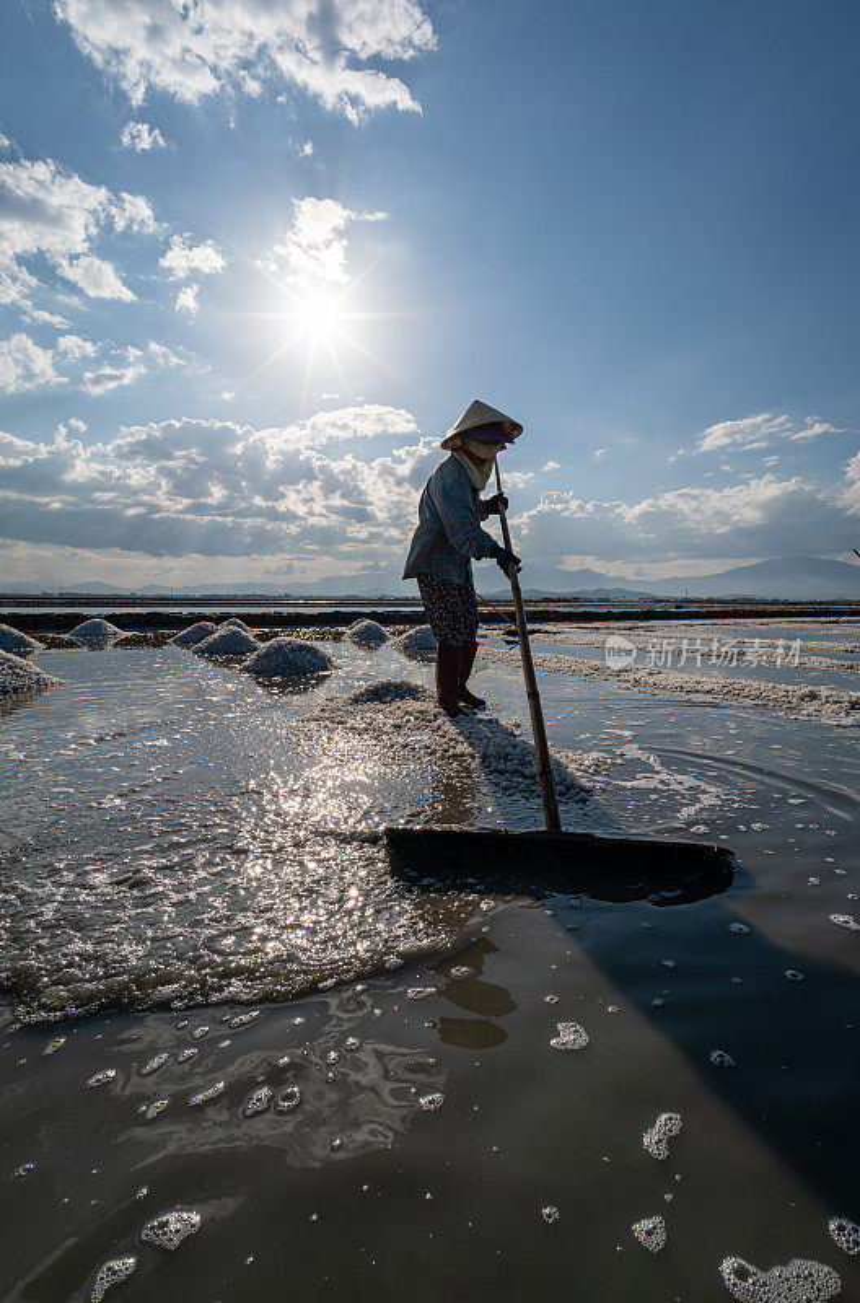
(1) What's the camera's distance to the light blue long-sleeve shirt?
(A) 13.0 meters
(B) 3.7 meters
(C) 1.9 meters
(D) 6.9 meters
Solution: (B)
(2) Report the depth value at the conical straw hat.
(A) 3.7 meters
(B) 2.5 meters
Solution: (A)
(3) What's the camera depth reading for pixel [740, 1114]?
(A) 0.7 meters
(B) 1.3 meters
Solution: (B)
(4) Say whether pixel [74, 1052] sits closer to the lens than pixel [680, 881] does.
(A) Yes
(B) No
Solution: (A)
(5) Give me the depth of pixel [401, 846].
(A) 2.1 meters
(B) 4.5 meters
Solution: (A)
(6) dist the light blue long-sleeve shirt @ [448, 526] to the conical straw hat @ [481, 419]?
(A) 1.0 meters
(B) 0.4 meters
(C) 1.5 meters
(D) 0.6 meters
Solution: (D)
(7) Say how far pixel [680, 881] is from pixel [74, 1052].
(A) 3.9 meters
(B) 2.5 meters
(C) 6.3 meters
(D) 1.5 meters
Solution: (D)
